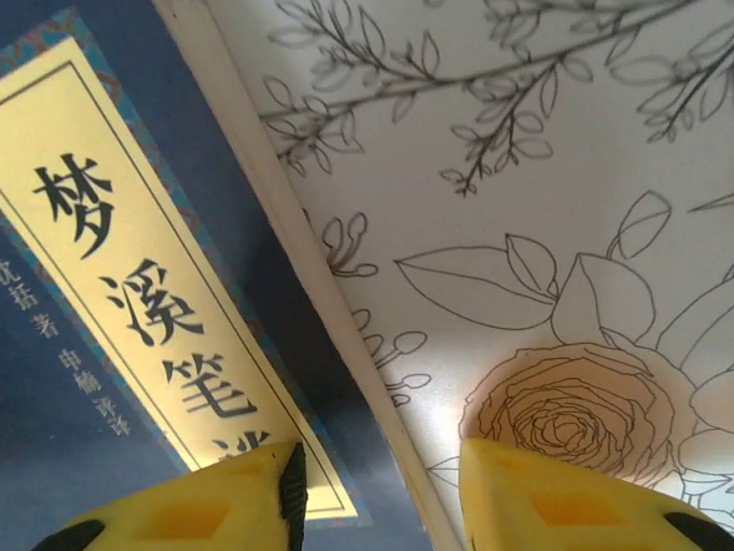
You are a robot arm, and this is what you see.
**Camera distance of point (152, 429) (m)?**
0.094m

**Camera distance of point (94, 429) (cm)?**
9.7cm

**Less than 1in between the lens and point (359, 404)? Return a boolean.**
False

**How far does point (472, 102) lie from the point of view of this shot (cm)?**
6.6cm

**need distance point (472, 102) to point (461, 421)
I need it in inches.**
2.2in

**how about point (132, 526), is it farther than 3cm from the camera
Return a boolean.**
True

